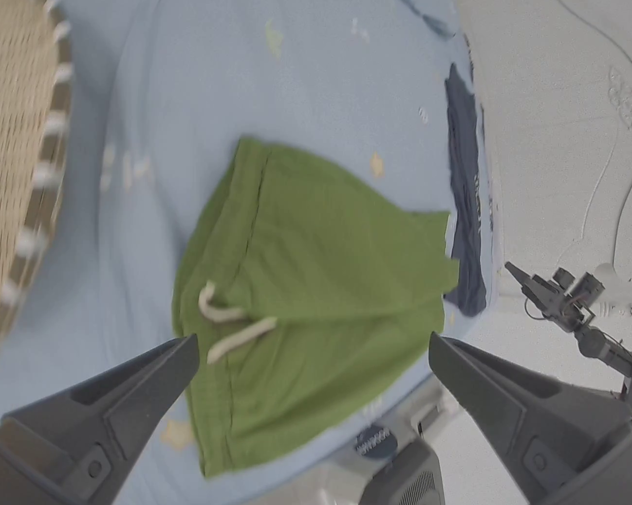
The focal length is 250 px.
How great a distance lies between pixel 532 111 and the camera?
0.645 m

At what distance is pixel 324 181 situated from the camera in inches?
10.50

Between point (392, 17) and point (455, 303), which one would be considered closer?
point (392, 17)

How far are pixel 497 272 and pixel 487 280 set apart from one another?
0.110 metres

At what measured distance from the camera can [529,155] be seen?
2.275 feet

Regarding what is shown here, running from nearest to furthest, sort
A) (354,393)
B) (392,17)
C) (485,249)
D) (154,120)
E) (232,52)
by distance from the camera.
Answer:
1. (154,120)
2. (232,52)
3. (354,393)
4. (392,17)
5. (485,249)

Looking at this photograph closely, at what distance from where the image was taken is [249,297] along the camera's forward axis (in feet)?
0.674

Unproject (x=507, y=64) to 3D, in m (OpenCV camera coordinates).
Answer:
(0.753, -0.698, 0.665)

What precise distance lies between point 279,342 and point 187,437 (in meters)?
0.138

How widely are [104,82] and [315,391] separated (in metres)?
0.365

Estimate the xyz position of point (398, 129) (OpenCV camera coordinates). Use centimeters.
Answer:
(14.7, -21.4, 40.0)

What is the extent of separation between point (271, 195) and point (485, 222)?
0.834 meters

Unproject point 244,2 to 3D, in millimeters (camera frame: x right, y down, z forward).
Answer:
(-84, -284, 199)

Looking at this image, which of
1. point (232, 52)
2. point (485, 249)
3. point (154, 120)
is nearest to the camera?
point (154, 120)

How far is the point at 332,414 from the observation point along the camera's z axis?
0.929 ft

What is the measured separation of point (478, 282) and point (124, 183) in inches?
30.91

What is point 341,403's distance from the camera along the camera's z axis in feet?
0.957

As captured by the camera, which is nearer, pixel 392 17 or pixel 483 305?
pixel 392 17

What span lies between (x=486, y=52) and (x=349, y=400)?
1.253m

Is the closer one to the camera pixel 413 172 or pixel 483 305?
pixel 413 172

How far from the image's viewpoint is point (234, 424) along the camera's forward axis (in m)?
0.210

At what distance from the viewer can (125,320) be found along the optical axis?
17.4 cm

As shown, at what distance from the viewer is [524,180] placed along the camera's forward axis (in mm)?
726
